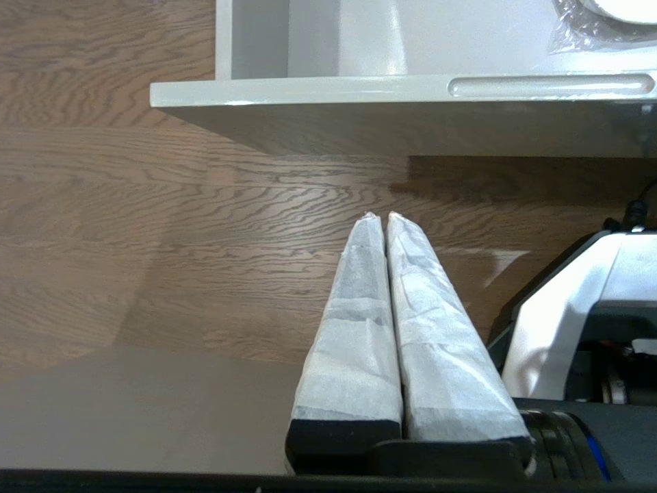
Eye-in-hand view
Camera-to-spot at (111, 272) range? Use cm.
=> 108.8cm
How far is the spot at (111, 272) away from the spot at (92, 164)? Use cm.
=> 26.3cm
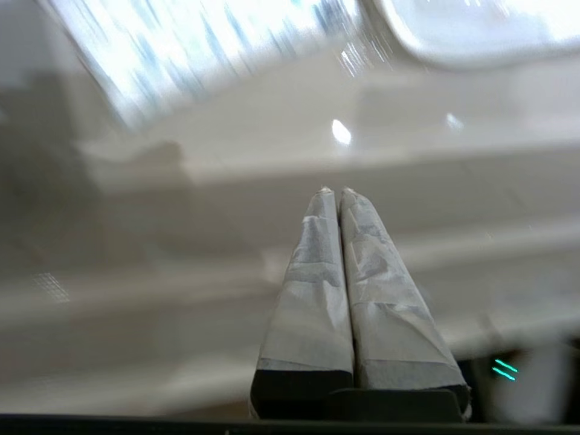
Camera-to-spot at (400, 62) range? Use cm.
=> 30.1cm
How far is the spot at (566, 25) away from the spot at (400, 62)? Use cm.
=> 13.9cm
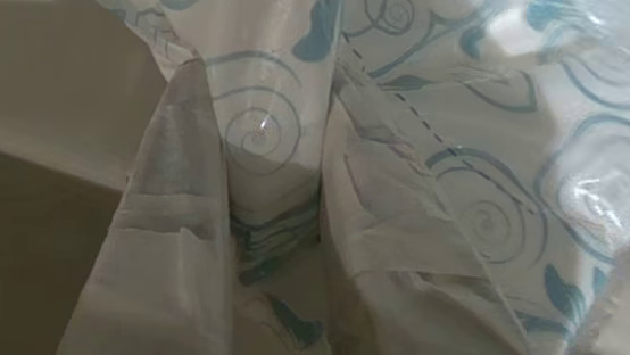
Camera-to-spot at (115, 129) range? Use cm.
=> 22.0cm
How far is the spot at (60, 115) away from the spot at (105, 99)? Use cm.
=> 1.6cm
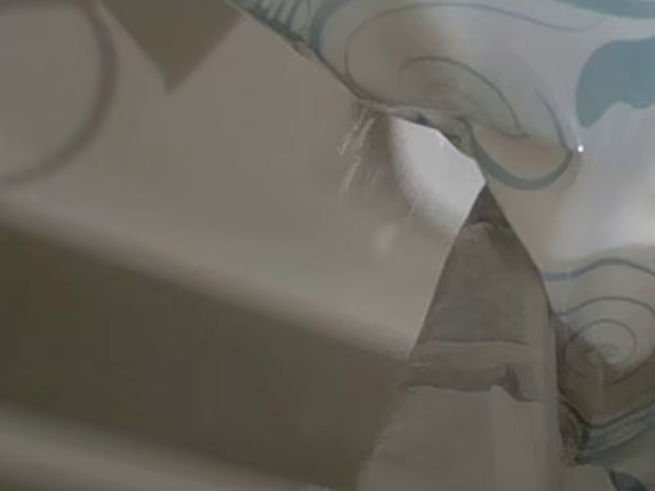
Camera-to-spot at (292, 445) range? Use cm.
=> 43.0cm
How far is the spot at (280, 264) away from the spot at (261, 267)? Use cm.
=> 0.9cm
